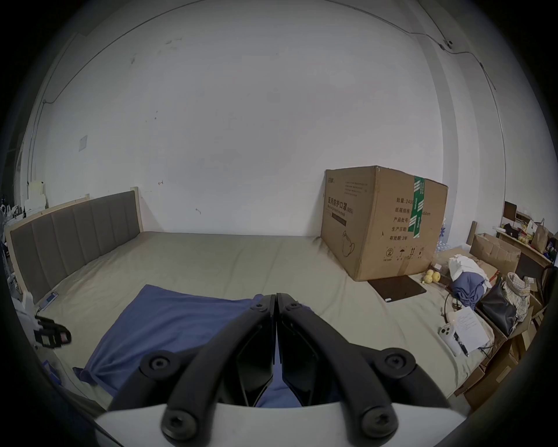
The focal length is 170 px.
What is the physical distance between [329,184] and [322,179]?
0.317 feet

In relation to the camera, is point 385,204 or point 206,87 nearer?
point 385,204

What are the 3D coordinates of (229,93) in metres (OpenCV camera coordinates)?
(-0.355, -0.942, 0.915)

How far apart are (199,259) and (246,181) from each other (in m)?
0.607

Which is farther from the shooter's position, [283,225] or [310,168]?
[283,225]

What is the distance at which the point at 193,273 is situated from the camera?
2.149 ft

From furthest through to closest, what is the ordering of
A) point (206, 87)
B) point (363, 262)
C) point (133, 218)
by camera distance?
point (133, 218) → point (206, 87) → point (363, 262)

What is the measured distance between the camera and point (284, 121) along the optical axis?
3.305 feet

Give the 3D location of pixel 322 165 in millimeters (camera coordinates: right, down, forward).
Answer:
(313, -419, 1110)

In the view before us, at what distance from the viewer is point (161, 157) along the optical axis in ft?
3.278

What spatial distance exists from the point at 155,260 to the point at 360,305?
976 mm

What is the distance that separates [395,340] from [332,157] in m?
1.132

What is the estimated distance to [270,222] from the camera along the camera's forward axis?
47.15 inches

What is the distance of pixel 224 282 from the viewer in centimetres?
61.9

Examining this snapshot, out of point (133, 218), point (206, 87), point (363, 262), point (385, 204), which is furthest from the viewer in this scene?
point (133, 218)

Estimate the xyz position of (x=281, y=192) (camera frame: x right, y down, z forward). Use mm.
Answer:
(19, -219, 1146)

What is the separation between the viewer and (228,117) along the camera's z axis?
97.1 centimetres

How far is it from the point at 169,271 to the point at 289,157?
0.994 m

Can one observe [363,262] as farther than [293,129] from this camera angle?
No

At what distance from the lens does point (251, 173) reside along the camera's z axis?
43.06 inches

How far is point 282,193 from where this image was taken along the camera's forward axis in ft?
3.766

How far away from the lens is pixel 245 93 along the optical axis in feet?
3.037

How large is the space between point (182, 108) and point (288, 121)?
81.6 centimetres
